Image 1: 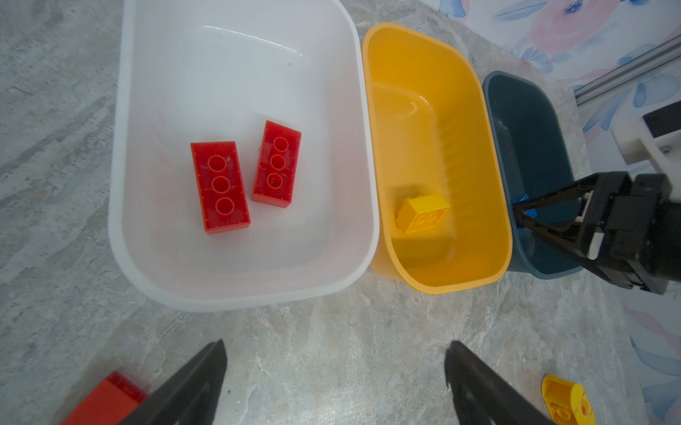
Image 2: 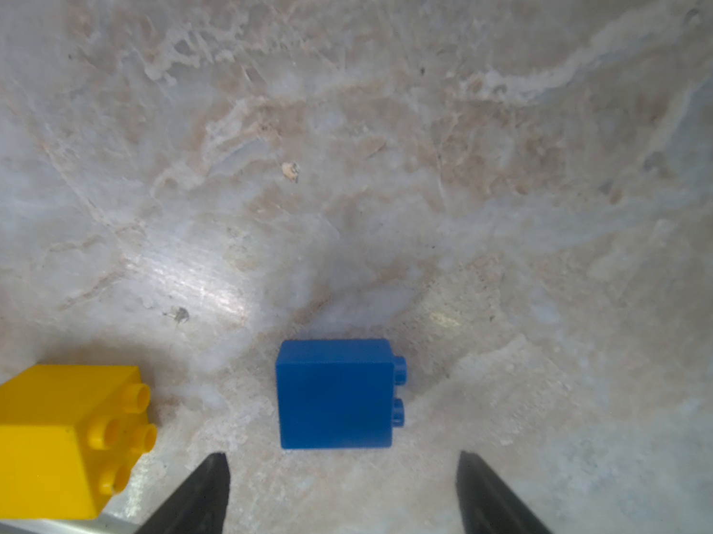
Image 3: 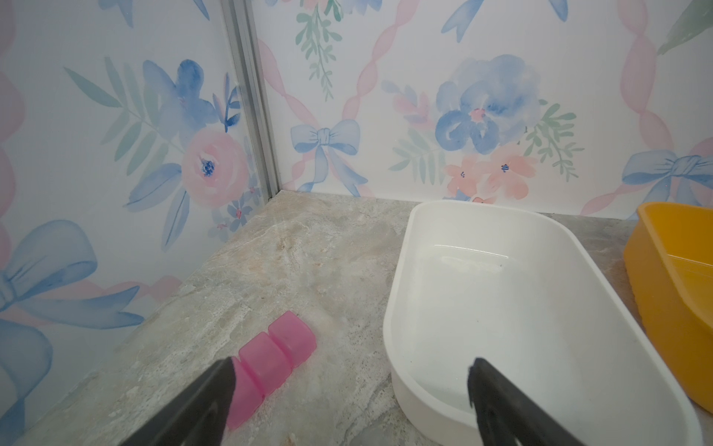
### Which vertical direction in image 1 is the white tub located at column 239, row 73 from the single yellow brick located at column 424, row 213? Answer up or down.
up

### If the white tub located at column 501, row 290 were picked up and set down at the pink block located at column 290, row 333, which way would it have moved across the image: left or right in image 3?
left

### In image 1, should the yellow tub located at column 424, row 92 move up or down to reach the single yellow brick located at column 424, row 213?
down

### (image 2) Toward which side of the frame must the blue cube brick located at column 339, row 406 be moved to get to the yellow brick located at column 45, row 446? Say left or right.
left

